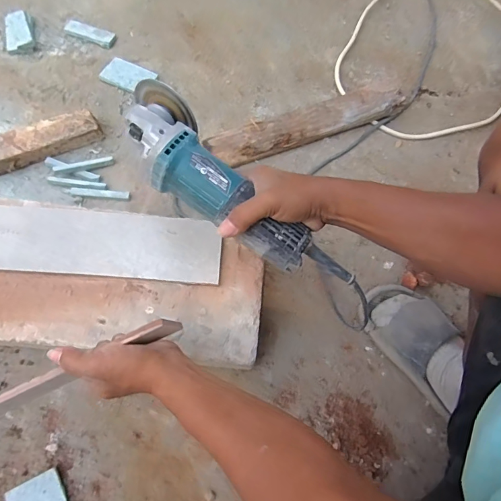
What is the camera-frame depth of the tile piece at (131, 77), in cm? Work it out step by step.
Opposite edges: (110, 61), (155, 79)
Physical size parallel to the image plane ≈ 9.5 cm
Size in pixels = √((155 − 110)² + (79 − 61)²) = 48 px
Focal length ≈ 400 px
Distance = focal length × physical size ÷ size in pixels = 400 × 9.5 ÷ 48 = 79.2 cm
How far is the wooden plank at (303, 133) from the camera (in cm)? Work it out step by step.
Opposite edges: (213, 154), (401, 94)
Physical size parallel to the image plane ≈ 36.6 cm
Size in pixels = √((401 − 213)² + (154 − 94)²) = 197 px
Distance = focal length × physical size ÷ size in pixels = 400 × 36.6 ÷ 197 = 74.3 cm
